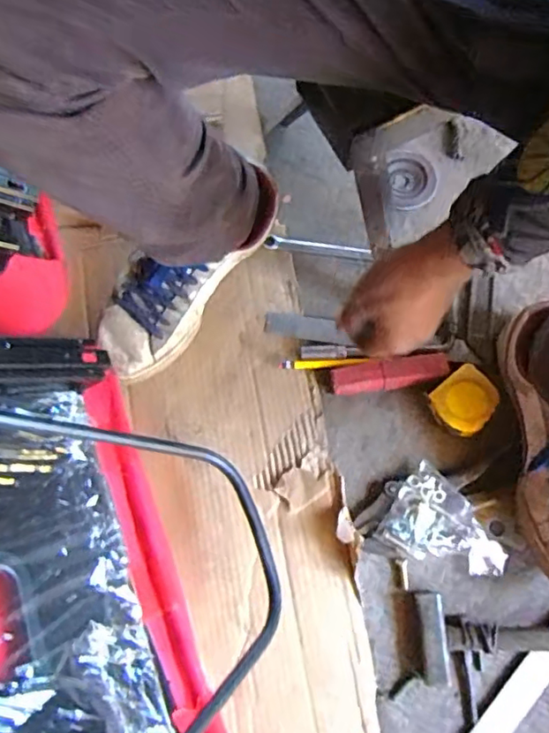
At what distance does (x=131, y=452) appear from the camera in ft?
1.920

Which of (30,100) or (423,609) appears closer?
(30,100)

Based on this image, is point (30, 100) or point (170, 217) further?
point (170, 217)

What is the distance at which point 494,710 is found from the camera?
0.555 meters

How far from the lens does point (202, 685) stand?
533 millimetres

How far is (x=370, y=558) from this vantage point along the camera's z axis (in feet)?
1.958

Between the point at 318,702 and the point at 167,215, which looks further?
the point at 318,702

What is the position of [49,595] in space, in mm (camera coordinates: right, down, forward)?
(-177, 181, 463)

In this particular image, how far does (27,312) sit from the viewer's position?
0.588m

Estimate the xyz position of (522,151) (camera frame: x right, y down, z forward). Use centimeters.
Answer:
(14.1, -12.3, 33.5)

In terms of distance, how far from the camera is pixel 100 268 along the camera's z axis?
68.9cm

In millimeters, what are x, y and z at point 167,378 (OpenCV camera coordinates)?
(-120, 13, 658)

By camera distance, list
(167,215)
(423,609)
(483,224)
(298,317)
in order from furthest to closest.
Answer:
(298,317) > (423,609) > (167,215) > (483,224)

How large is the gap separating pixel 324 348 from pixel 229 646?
1.046 feet

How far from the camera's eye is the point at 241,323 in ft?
2.172

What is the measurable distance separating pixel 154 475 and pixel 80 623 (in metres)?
0.163

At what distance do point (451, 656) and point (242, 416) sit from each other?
31.2cm

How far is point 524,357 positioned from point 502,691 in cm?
32.1

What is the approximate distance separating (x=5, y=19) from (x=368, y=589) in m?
0.545

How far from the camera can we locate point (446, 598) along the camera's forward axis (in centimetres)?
58.6

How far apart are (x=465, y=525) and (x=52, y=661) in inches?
15.07

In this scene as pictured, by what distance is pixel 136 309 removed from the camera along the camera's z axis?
24.33 inches

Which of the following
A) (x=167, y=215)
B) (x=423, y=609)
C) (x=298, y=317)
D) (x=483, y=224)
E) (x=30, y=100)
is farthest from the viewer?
(x=298, y=317)
